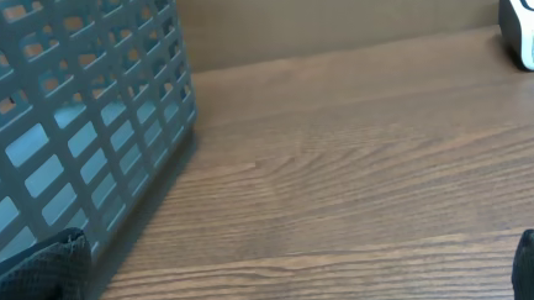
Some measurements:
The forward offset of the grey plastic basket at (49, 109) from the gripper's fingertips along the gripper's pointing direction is 14.1 centimetres.
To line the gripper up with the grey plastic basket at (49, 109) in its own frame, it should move 14.6 centimetres to the left and 3.1 centimetres down.
